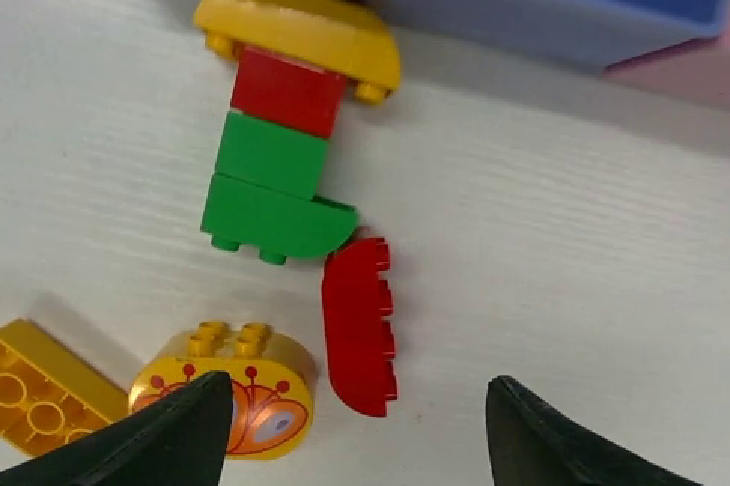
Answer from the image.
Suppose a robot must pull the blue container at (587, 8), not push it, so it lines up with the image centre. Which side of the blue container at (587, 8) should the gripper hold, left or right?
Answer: left
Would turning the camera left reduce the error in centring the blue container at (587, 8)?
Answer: no
